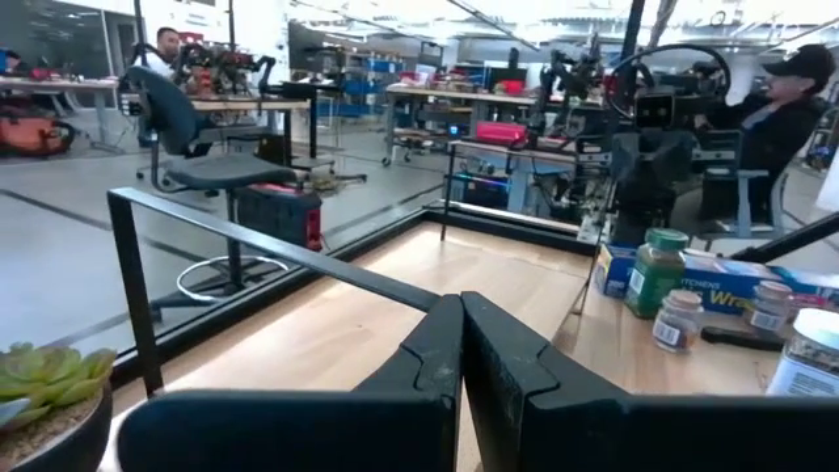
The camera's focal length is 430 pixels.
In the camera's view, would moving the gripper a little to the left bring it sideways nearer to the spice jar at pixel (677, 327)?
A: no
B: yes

A

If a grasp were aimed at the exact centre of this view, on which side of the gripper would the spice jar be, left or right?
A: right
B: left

A

